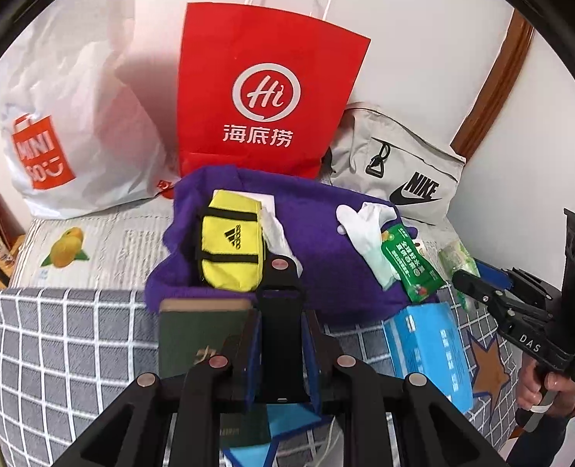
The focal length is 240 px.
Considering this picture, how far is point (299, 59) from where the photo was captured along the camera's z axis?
232 mm

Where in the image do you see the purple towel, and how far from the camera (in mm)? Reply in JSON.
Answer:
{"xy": [323, 235], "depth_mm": 338}

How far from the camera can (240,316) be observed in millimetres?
176

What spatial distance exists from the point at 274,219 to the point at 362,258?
0.143 m

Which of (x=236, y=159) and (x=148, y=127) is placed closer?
(x=148, y=127)

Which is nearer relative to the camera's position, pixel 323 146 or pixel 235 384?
pixel 235 384

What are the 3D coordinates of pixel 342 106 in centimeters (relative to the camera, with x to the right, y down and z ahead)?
(7.8, -18.2, 29.4)

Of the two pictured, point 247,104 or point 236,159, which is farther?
point 236,159

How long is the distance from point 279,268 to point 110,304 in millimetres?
184

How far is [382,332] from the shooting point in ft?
0.878

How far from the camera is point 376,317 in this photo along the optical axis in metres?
0.258

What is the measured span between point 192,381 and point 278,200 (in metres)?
0.313

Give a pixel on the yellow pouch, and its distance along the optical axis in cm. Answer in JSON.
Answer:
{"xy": [231, 243], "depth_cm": 24.2}

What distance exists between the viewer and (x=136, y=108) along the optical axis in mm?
218

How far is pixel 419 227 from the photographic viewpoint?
0.451 m

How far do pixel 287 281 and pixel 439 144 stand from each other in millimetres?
461

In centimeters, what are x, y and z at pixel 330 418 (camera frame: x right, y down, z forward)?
(4.6, 18.7, 18.5)

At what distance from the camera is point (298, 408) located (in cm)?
18.6

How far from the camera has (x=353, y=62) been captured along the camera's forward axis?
0.242 meters
